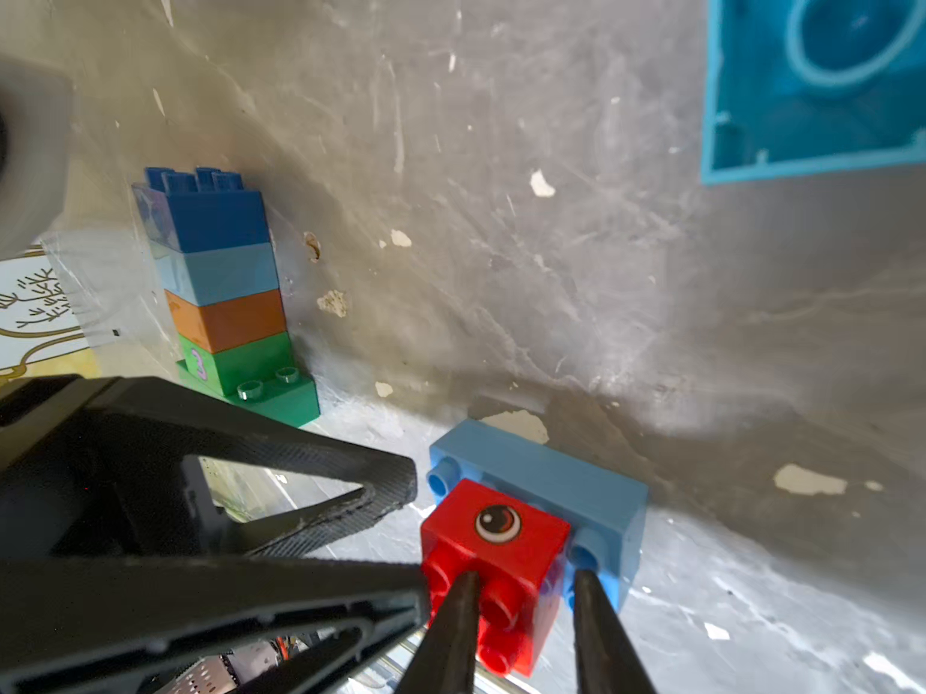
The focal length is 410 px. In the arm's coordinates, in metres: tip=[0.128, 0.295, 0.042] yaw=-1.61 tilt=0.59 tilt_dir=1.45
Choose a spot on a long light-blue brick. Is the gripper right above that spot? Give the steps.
Long light-blue brick: pixel (553, 473)
Spot straight below the gripper: (520, 592)
Gap right in the image ≈ -0.006 m, after correcting for the viewing angle (in raw pixels, the point is right of the landing spot)
Gap up in the image ≈ 0.013 m
Image right, in the arm's axes = (cos(yaw), sin(yaw)) = (cos(-1.61), sin(-1.61)) = (-0.039, -0.999)
Image up, in the arm's axes = (-sin(yaw), cos(yaw)) = (0.999, -0.039)
Move = gap right * image right + gap up * image up = -0.006 * (-0.039, -0.999) + 0.013 * (0.999, -0.039) = (0.013, 0.005) m
Goal = tip + move = (0.128, 0.295) + (0.013, 0.005) = (0.141, 0.300) m
Distance to move = sqrt(0.013^2 + 0.005^2) = 0.014 m
Lined up (within 0.02 m)? 0.014 < 0.02, so yes
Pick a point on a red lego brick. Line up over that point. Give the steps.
Red lego brick: pixel (490, 529)
Spot straight below the gripper: (520, 592)
Gap right in the image ≈ -0.009 m
Gap up in the image ≈ 0.014 m
Image right, in the arm's axes = (cos(yaw), sin(yaw)) = (cos(-1.61), sin(-1.61)) = (-0.039, -0.999)
Image up, in the arm's axes = (-sin(yaw), cos(yaw)) = (0.999, -0.039)
Move = gap right * image right + gap up * image up = -0.009 * (-0.039, -0.999) + 0.014 * (0.999, -0.039) = (0.014, 0.008) m
Goal = tip + move = (0.128, 0.295) + (0.014, 0.008) = (0.142, 0.303) m
Distance to move = sqrt(0.014^2 + 0.008^2) = 0.016 m
Lined up already (within 0.02 m)? 0.016 < 0.02, so yes
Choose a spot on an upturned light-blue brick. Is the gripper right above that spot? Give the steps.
Upturned light-blue brick: pixel (864, 81)
Spot straight below the gripper: (520, 592)
Gap right in the image ≈ 0.039 m
Gap up in the image ≈ 0.095 m
Image right, in the arm's axes = (cos(yaw), sin(yaw)) = (cos(-1.61), sin(-1.61)) = (-0.039, -0.999)
Image up, in the arm's axes = (-sin(yaw), cos(yaw)) = (0.999, -0.039)
Move = gap right * image right + gap up * image up = 0.039 * (-0.039, -0.999) + 0.095 * (0.999, -0.039) = (0.093, -0.043) m
Goal = tip + move = (0.128, 0.295) + (0.093, -0.043) = (0.221, 0.252) m
Distance to move = sqrt(0.093^2 + (-0.043)^2) = 0.102 m
Lined up (within 0.02 m)? 0.102 >= 0.02, so no
